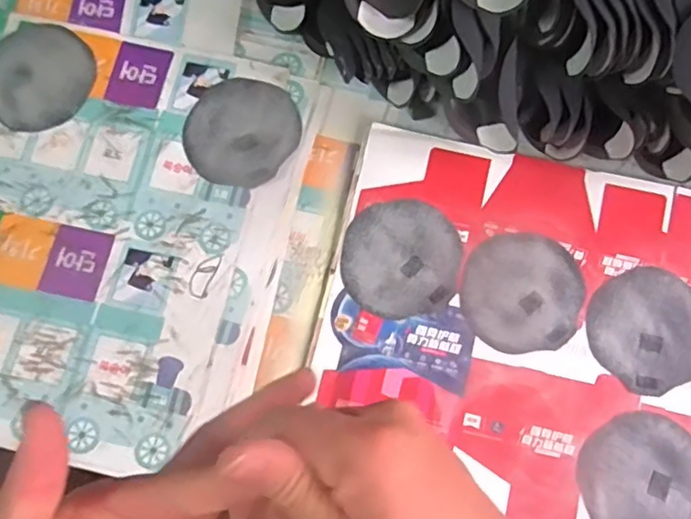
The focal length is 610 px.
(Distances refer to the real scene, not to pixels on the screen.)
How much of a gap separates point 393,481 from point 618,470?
0.568m

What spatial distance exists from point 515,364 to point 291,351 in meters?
0.271

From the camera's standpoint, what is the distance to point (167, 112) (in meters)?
0.837

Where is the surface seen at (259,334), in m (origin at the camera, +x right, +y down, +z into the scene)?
(-0.103, 0.092, 0.759)

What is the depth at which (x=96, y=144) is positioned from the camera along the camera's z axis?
2.729 ft

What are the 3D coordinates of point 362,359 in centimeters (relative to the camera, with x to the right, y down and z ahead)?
(2.2, 12.0, 73.5)

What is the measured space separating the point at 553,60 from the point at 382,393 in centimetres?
43.2

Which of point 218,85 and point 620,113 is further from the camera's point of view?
point 218,85

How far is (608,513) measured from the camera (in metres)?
0.672

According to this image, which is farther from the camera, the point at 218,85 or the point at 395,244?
the point at 218,85

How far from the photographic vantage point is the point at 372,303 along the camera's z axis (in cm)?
74.8

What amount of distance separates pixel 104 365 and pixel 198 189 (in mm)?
244

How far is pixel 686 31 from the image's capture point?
23.62 inches

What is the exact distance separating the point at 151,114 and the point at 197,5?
0.174 meters

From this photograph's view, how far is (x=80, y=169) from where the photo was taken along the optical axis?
2.711 ft

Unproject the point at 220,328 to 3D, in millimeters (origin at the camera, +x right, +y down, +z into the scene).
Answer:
(-151, 84, 761)

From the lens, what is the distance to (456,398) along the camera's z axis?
2.348 feet

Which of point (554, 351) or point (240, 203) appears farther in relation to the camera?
point (240, 203)

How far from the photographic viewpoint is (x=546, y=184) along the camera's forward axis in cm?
76.5

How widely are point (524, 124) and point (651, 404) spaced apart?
37.1 cm

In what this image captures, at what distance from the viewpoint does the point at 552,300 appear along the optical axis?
2.397 ft
